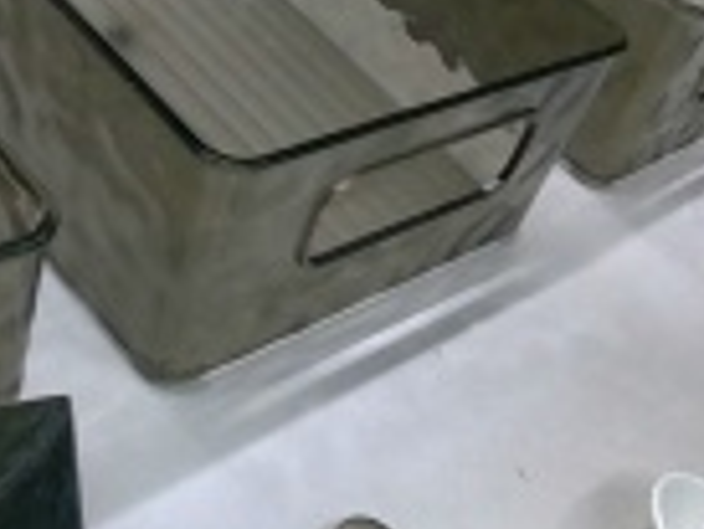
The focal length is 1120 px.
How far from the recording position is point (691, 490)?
0.962 feet

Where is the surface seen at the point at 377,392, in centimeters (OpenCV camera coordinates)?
(0.7, 3.6, 30.7)

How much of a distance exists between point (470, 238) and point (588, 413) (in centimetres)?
6.6

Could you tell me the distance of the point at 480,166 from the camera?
33.9cm

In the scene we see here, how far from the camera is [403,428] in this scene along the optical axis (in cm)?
30.0

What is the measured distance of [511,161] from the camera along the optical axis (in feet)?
1.086

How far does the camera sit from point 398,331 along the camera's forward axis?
326mm

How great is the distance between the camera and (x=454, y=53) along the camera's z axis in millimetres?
373

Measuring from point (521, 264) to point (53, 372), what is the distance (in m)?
0.157

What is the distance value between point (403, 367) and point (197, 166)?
4.13 inches

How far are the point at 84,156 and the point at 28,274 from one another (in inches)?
2.66

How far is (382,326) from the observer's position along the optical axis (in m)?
0.326

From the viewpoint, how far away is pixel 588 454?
1.028 ft

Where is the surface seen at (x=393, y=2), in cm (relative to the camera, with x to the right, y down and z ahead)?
(1.5, -8.8, 38.8)

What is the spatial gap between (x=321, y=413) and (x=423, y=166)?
10.5cm

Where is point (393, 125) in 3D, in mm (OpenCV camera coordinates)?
(10, -31, 262)

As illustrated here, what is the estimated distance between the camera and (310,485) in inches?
10.93
